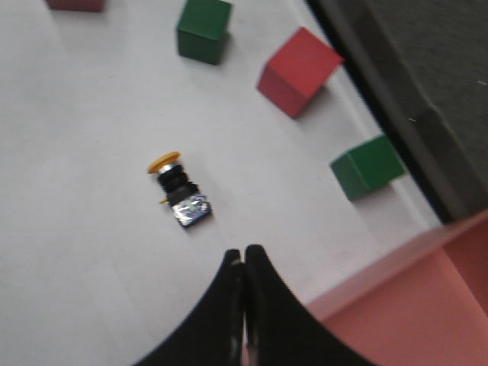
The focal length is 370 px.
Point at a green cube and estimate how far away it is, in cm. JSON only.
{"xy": [367, 167], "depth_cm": 37.9}
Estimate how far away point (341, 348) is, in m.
0.065
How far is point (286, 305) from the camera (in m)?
0.080
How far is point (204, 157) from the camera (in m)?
0.411
